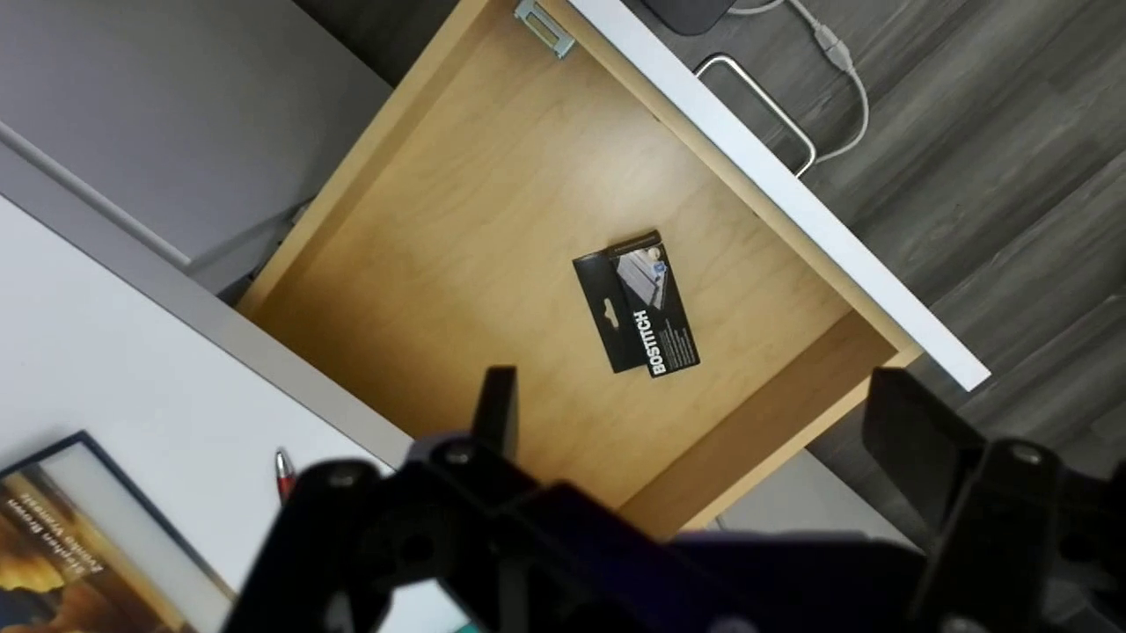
Question: Estimate the width of the black box seen at <633, 303>: is it below 3cm?
A: Yes
B: No
Answer: B

Question: what's the camera-frame offset from the black box seen at <633, 303> to the open drawer seen at <493, 210> (left/right, up/down, forward/back)?
A: 11.0cm left, 7.3cm down, 0.6cm back
B: 11.0cm left, 7.3cm up, 0.6cm back
C: 11.0cm right, 7.3cm up, 0.6cm back
D: 11.0cm right, 7.3cm down, 0.6cm back
Answer: B

